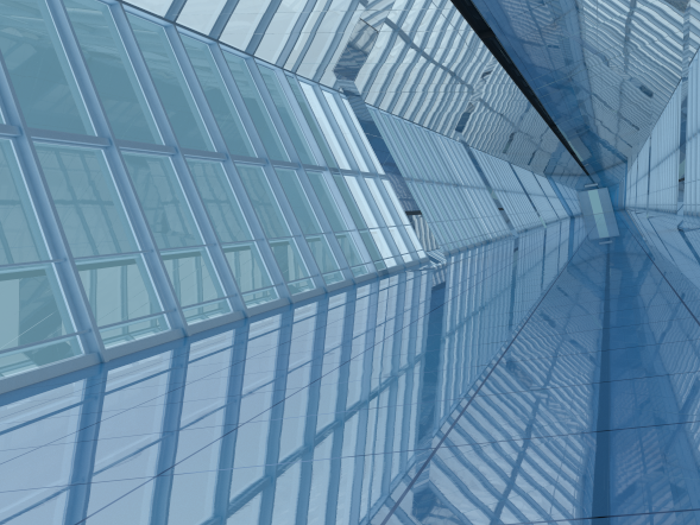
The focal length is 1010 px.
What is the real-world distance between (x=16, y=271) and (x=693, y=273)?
102 feet

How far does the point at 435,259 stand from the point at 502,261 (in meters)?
3.51

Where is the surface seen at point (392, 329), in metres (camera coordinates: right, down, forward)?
(0.32, 0.48, 8.58)

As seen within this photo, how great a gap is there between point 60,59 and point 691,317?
34.3 meters

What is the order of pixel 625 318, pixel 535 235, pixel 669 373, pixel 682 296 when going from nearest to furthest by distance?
1. pixel 669 373
2. pixel 625 318
3. pixel 682 296
4. pixel 535 235

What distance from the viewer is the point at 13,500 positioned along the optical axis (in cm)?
394

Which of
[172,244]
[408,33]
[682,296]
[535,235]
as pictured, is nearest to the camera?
[682,296]

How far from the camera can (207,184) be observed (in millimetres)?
33084

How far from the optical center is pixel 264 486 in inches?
140

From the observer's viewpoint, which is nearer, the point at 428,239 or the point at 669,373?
the point at 669,373

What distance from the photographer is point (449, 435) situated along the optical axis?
393 centimetres

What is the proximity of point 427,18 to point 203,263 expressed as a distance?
726 inches

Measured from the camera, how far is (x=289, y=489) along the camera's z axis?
11.3 ft

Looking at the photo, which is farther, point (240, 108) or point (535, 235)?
point (535, 235)

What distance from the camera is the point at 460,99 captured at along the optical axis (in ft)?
91.3

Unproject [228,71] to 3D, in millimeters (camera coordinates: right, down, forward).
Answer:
(-2105, -3191, 17829)

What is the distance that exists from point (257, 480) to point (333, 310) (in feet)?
28.5

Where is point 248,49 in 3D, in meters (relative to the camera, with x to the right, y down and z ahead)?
(-1.85, -3.80, 18.84)

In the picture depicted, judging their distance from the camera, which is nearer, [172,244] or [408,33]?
[408,33]

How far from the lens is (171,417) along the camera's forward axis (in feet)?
17.9

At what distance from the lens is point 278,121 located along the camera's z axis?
19.8 metres

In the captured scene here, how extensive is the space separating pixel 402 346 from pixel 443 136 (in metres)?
34.1

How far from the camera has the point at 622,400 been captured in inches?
161
